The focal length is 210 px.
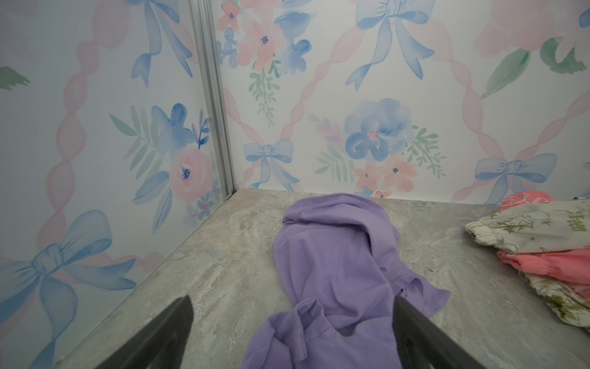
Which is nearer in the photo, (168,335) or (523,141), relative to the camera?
(168,335)

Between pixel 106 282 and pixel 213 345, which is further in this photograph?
pixel 106 282

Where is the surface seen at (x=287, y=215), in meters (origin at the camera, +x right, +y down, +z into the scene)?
(-0.006, 0.046, 0.392)

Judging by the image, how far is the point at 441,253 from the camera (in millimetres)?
336

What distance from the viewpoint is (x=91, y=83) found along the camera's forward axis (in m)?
0.273

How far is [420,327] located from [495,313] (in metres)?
0.278

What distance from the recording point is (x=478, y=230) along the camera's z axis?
0.332 meters

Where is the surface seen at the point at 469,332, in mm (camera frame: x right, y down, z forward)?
(199, 148, 228)

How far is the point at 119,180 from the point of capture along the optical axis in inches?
12.53

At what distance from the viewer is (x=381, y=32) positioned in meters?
0.420

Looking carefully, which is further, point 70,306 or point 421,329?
point 70,306

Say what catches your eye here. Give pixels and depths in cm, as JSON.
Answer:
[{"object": "cloth", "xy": [335, 261], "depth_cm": 25.3}]

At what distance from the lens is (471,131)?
448 mm

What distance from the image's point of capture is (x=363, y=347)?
17.2cm

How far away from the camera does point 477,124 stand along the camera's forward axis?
17.39 inches

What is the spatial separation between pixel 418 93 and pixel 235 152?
464 millimetres

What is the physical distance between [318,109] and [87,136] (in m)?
0.421

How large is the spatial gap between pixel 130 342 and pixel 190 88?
497mm
